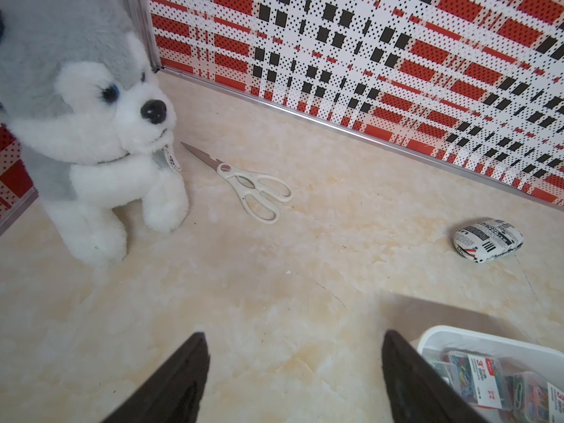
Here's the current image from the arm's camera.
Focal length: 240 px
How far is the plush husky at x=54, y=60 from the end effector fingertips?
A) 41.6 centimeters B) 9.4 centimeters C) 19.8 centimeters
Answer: C
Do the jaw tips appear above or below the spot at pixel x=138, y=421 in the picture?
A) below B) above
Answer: B
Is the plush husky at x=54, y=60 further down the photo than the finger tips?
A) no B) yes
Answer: A
